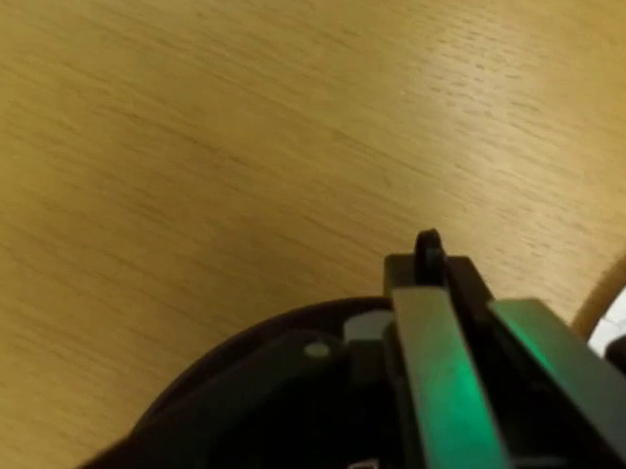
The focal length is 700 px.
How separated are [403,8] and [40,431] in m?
0.211

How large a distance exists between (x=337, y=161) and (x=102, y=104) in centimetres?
9.3

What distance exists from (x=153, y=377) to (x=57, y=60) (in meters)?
0.128

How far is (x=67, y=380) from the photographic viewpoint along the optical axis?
10.40 inches

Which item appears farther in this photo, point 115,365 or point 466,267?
point 115,365

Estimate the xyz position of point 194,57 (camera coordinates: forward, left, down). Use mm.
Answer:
(268, 46, -69)

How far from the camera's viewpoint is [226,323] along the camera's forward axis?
0.265 m

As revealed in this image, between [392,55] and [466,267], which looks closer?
[466,267]

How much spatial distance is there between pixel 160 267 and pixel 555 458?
0.623ft

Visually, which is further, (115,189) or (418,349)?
(115,189)

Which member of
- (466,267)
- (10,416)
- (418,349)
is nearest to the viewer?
(418,349)

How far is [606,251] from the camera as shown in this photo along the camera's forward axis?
266 mm

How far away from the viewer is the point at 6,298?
0.265 metres

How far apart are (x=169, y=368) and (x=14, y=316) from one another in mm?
62

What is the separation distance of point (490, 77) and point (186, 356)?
0.157m

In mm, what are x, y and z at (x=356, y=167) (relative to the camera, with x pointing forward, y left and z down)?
(266, -17, -26)

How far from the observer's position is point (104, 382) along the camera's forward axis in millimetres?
264

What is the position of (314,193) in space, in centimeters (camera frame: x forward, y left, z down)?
(26.6, -0.1, -1.6)

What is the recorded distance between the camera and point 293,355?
11.6 cm

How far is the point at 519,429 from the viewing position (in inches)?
4.47

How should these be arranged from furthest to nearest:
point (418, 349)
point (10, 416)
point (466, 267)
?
point (10, 416) → point (466, 267) → point (418, 349)

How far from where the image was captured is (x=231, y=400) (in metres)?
0.104

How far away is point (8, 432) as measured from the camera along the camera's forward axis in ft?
0.865
